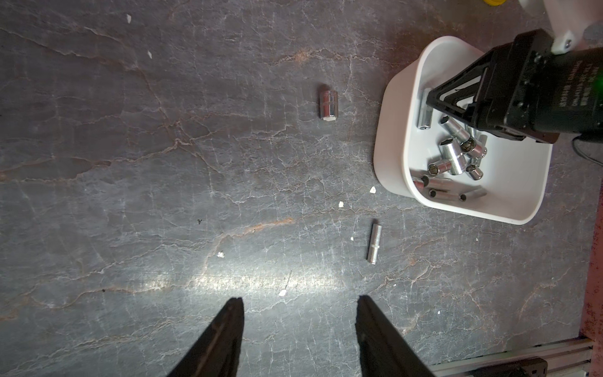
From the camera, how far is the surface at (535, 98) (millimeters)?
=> The surface at (535, 98) sits about 169 millimeters away.
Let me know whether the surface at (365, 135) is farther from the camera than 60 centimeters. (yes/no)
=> no
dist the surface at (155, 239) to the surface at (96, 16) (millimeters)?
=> Close to 180 millimeters.
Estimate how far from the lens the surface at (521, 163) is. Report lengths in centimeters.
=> Depth: 30.1 centimeters.
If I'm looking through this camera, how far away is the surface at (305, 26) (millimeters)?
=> I'd say 230 millimeters.
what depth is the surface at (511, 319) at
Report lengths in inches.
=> I'd estimate 15.1 inches.
